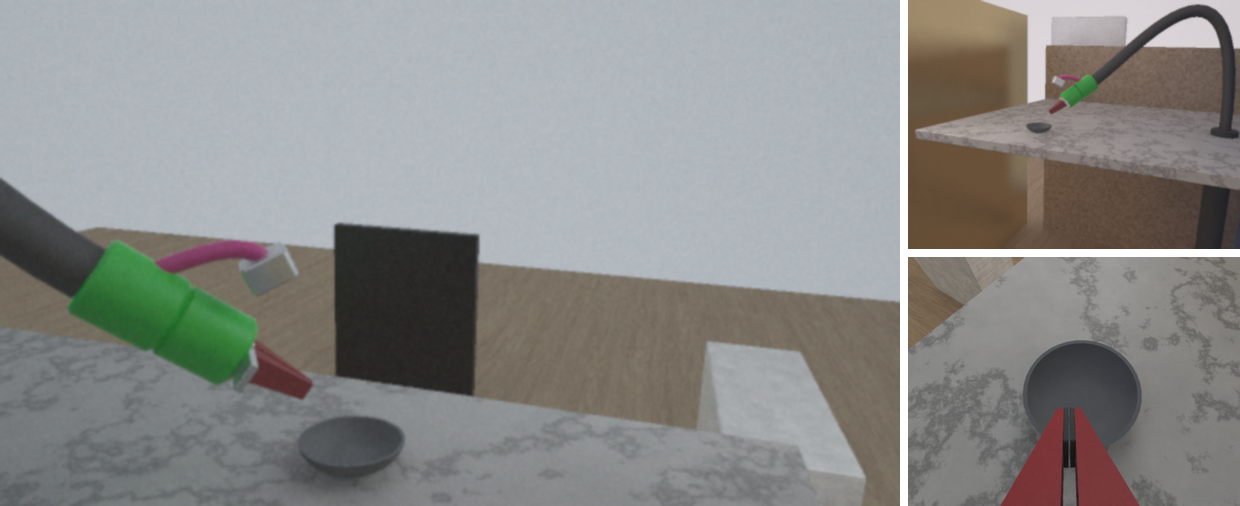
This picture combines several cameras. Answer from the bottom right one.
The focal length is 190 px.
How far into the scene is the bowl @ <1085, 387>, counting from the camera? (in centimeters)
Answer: Somewhere near 16 centimeters.
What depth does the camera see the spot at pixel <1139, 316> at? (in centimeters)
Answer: About 20 centimeters from the camera.
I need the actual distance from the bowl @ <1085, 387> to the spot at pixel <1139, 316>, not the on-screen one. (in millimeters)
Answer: Somewhere around 100 millimeters.
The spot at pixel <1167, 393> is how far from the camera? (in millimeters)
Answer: About 166 millimeters from the camera.
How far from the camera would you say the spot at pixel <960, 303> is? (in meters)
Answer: 1.46 meters from the camera.
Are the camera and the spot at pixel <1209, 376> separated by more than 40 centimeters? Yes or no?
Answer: No
